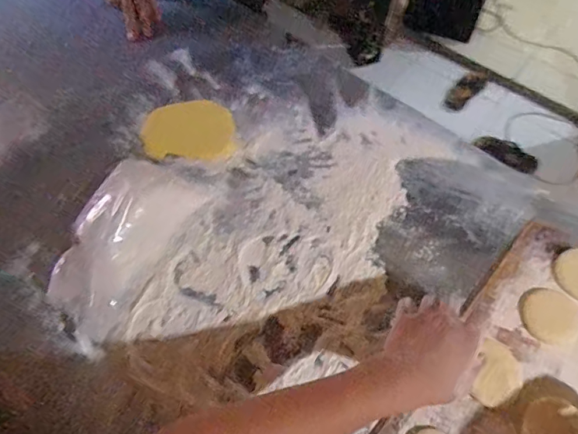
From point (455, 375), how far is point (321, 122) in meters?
0.417

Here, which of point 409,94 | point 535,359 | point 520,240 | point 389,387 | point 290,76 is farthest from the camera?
point 409,94

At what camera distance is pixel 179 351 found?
0.531 meters

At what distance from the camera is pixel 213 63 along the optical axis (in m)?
0.756

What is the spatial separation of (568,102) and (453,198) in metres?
1.755

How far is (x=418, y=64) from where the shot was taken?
203.3 centimetres

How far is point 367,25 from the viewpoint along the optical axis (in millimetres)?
1890

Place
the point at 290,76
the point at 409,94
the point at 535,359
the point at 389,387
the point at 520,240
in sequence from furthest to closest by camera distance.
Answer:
1. the point at 409,94
2. the point at 290,76
3. the point at 520,240
4. the point at 535,359
5. the point at 389,387

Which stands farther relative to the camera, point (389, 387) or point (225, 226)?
point (225, 226)

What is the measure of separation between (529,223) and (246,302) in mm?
386

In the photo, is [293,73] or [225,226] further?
[293,73]

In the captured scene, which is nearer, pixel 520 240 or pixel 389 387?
pixel 389 387

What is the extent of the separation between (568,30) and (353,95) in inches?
85.43

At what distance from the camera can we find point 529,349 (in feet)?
1.698

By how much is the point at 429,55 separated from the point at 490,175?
1.649 meters

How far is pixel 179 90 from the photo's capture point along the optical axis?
717 millimetres

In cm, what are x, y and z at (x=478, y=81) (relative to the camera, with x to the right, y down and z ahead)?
(84.0, -60.2, 202.0)

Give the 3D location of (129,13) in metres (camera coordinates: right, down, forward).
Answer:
(-0.269, -0.343, 0.779)

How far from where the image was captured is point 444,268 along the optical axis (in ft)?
1.898

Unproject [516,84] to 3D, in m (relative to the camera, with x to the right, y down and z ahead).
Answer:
(1.011, -0.589, 2.017)

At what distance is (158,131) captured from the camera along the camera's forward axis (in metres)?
0.687

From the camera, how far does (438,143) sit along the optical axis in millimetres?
666

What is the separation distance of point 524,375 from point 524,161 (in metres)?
1.492
